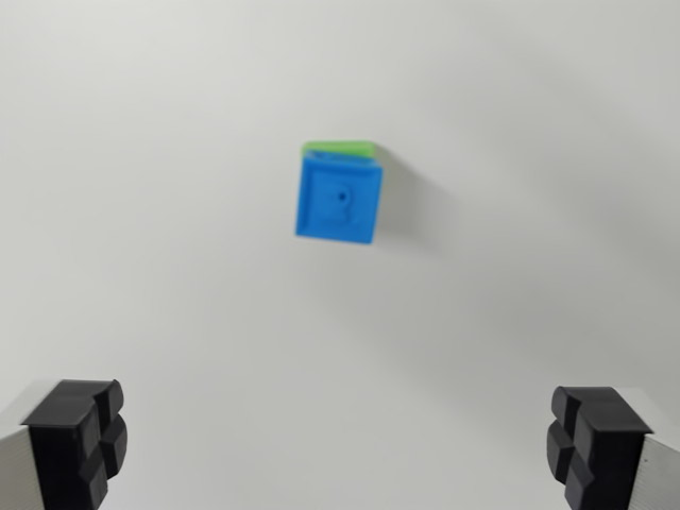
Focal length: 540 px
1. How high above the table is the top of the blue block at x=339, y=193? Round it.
0.10m
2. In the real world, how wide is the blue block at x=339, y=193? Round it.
0.05m
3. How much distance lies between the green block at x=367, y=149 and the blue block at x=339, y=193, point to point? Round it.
0.06m
